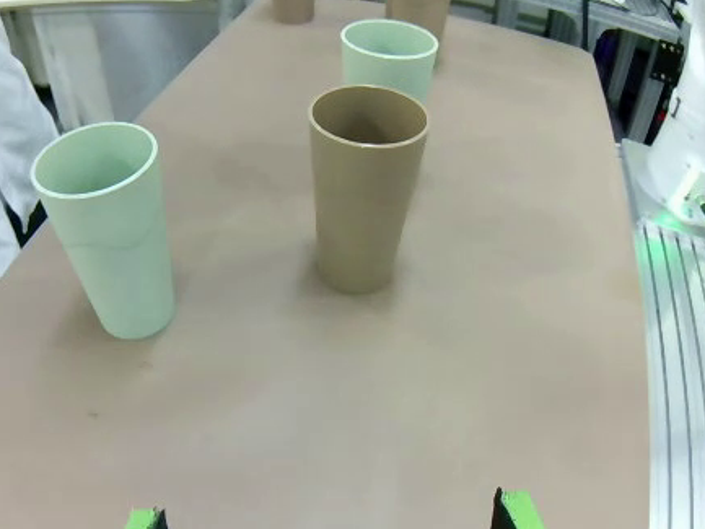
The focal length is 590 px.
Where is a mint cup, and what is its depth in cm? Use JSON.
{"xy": [108, 228], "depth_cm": 37.8}
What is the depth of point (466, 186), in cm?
60.0
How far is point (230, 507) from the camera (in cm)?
39.4
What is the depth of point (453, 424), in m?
0.43
